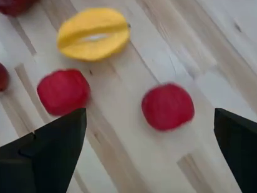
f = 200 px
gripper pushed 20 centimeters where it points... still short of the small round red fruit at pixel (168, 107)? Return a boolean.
false
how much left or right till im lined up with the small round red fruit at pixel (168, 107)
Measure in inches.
1.3 inches right
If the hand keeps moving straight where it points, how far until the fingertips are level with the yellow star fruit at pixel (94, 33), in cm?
17.8 centimeters
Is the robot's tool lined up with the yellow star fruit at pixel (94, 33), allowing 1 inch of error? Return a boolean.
false
